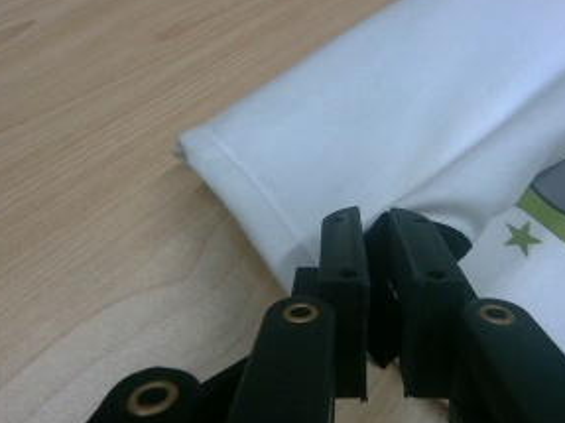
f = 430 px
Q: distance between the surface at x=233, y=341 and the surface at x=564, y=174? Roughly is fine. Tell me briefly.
Straight line: 14 cm.
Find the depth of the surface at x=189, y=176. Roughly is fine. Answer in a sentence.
The depth is 17 cm.
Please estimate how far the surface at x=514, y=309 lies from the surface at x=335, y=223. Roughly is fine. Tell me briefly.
Straight line: 4 cm.
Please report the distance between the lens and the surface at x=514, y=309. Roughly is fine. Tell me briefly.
Around 7 cm.
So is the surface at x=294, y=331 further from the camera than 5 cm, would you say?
yes
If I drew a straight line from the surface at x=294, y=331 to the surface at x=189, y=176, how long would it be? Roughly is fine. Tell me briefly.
About 12 cm.
